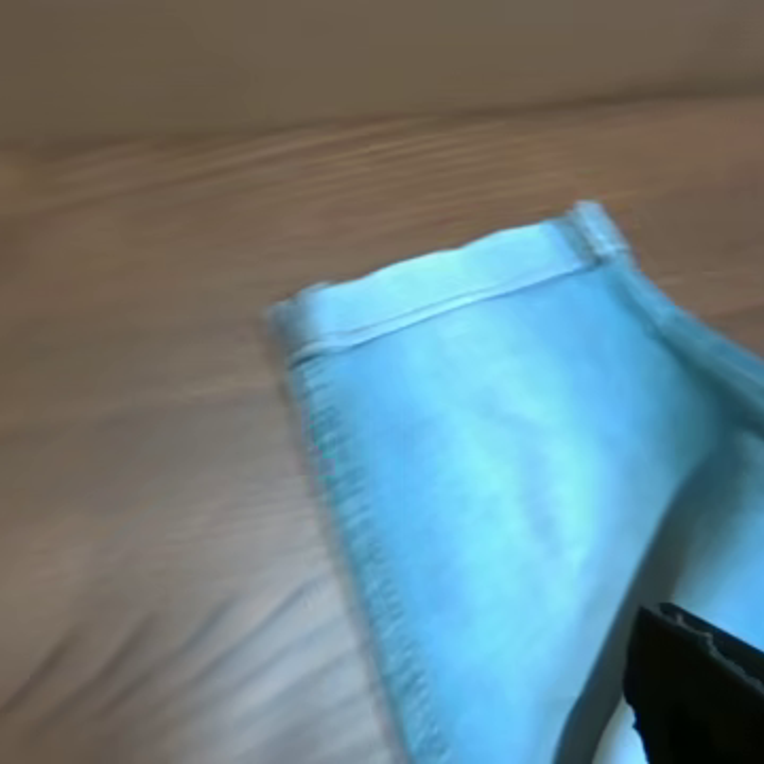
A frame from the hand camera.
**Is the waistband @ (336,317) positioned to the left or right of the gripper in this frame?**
right

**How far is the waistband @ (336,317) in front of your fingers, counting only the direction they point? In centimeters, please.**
25.1 centimeters

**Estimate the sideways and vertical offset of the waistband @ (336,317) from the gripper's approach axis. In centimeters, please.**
right by 1.6 centimeters, down by 4.8 centimeters

